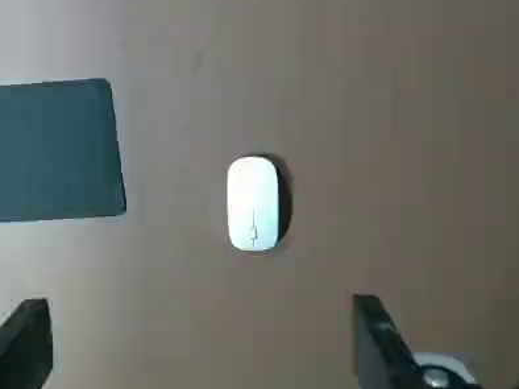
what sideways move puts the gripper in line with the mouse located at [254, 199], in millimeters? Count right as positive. 31
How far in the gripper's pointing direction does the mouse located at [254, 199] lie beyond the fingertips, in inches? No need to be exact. 16
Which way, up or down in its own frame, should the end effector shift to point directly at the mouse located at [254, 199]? down
